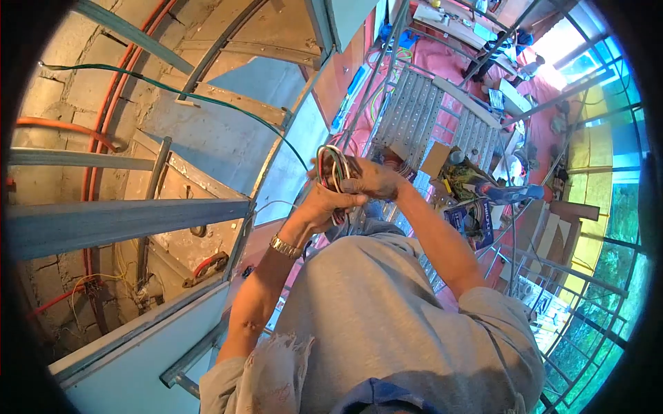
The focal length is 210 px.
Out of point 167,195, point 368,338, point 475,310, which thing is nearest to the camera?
point 368,338

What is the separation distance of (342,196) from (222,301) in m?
0.535

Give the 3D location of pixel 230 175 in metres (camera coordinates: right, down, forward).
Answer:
(-0.829, -0.243, 1.563)

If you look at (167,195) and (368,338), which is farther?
(167,195)

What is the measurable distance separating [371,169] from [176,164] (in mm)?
659

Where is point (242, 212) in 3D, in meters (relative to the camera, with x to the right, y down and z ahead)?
(-0.235, 0.020, 0.516)

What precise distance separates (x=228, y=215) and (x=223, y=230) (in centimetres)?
16.2

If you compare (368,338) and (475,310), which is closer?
(368,338)

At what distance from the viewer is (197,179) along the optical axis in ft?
1.894

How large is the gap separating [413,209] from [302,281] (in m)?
0.248

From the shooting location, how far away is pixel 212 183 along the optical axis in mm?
567

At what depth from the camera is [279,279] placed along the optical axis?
0.386m

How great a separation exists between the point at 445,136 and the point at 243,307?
16.105ft

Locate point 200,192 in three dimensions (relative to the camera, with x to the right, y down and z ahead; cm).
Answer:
(-42.1, -4.2, 58.4)

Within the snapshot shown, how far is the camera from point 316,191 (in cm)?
38.0

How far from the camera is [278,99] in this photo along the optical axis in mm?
1602

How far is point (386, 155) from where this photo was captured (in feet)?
4.696

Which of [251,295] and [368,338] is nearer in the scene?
[368,338]

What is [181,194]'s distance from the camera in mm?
590

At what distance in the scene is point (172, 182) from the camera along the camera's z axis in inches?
23.55

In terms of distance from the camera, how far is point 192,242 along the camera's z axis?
589 millimetres

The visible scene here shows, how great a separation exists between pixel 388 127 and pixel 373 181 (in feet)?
4.250

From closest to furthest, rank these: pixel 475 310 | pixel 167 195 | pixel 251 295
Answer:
1. pixel 475 310
2. pixel 251 295
3. pixel 167 195
